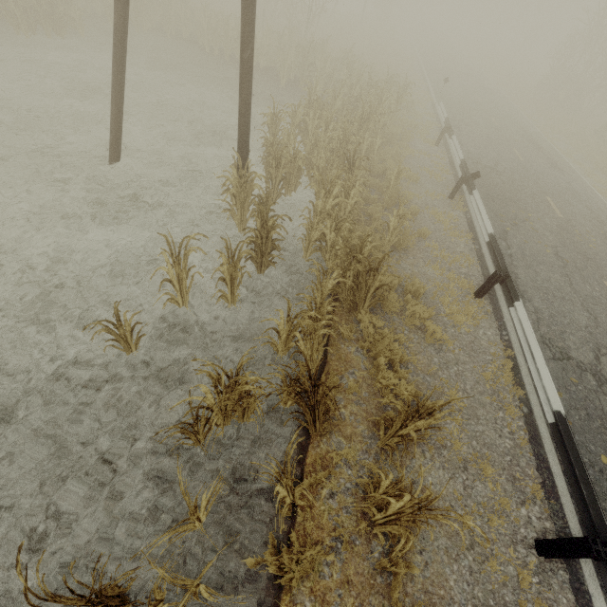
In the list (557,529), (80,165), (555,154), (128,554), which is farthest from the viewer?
(555,154)

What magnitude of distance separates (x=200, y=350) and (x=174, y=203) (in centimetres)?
464

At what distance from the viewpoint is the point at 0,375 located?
15.2 feet

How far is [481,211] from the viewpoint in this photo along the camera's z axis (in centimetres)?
895

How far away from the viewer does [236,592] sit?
3613mm

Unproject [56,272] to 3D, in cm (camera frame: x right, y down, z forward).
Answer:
(-488, -61, 600)

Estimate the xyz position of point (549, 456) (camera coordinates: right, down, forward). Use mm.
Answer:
(4105, 2555, 5062)

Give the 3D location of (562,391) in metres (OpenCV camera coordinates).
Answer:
(5.10, 1.73, 5.97)

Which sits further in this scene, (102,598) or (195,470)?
(195,470)

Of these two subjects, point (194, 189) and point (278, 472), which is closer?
point (278, 472)

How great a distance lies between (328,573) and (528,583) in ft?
8.54

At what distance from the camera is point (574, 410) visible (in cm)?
572

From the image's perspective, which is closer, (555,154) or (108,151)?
(108,151)

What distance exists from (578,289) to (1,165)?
15.5 m

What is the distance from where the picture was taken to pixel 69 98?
417 inches

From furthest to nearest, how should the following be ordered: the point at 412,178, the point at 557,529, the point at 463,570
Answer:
the point at 412,178
the point at 557,529
the point at 463,570

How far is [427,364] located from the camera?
19.6 feet

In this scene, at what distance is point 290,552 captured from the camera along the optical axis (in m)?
3.86

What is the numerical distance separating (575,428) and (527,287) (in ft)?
12.4

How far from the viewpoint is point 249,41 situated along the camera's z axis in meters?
5.73

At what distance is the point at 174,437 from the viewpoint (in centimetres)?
453
